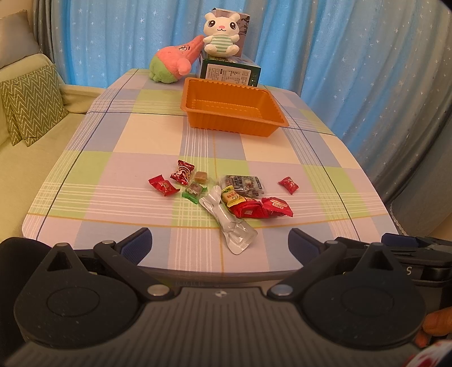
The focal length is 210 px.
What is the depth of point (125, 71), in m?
1.05
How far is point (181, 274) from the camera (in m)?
0.26
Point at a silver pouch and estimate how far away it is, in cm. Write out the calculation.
Position in the image: (230, 225)
Edge pixels: (205, 195), (247, 246)
Size in the image = sqrt((247 - 205)^2 + (246 - 195)^2) = 66 px
Real size: about 10.9 cm
Depth = focal length * real size / size in the image = 210 * 10.9 / 66 = 34.7 cm
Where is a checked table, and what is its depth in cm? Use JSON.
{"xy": [119, 174], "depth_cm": 36.9}
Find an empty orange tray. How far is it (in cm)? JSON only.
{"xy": [233, 108], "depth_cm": 63.7}
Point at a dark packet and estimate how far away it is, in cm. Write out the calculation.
Position in the image: (244, 185)
Edge pixels: (220, 184), (263, 188)
Size in the image = sqrt((263 - 220)^2 + (188 - 184)^2) = 43 px
Real size: about 7.9 cm
Depth = focal length * real size / size in the image = 210 * 7.9 / 43 = 38.6 cm
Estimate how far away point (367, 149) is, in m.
1.11
